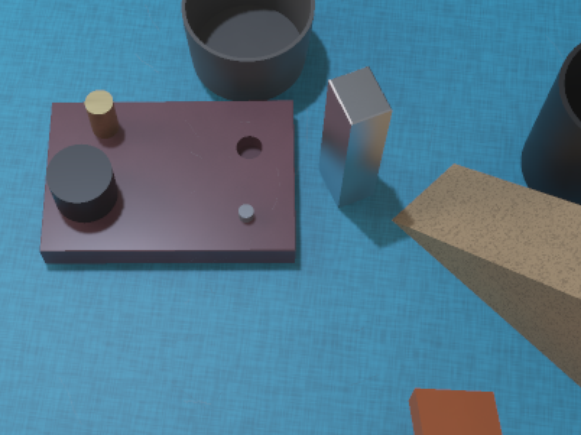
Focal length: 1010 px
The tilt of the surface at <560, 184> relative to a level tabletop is 90°.
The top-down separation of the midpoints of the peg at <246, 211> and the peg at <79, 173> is 95 millimeters.
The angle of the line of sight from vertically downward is 26°.
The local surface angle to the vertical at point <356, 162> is 0°.
